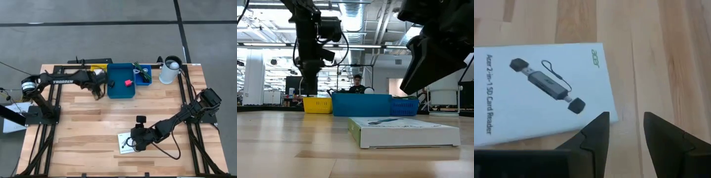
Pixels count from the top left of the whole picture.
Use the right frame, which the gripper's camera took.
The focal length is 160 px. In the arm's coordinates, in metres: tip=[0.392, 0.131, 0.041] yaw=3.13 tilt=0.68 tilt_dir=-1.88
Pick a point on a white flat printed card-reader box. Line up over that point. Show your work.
White flat printed card-reader box: pixel (538, 94)
Spot straight below the gripper: (612, 122)
Offset right in the picture: about -0.067 m
Offset up in the picture: about 0.022 m
Picture right, in the arm's axes = (cos(yaw), sin(yaw)) = (cos(3.13), sin(3.13)) = (-1.000, 0.012)
Picture up, in the arm's axes = (-sin(yaw), cos(yaw)) = (-0.012, -1.000)
Move = offset right * picture right + offset up * picture up = -0.067 * (-1.000, 0.012) + 0.022 * (-0.012, -1.000) = (0.067, -0.023) m
New position = tip + move = (0.392, 0.131) + (0.067, -0.023) = (0.459, 0.108) m
Length of the move = sqrt(0.067^2 + (-0.023)^2) = 0.071 m
Lined up to begin with (within 0.02 m)? 0.071 >= 0.02, so no
